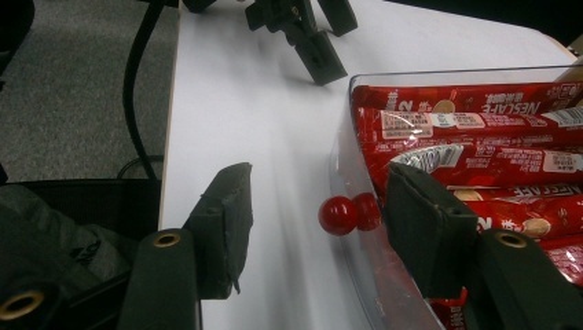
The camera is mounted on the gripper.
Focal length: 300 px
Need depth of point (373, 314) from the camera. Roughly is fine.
I'd estimate 5 inches.
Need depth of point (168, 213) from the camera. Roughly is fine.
I'd estimate 6 inches.
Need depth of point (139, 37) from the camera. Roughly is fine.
I'd estimate 12 inches.
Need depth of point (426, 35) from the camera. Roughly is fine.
I'd estimate 13 inches.
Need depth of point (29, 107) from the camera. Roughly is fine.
I'd estimate 34 inches.
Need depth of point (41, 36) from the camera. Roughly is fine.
I'd estimate 40 inches.
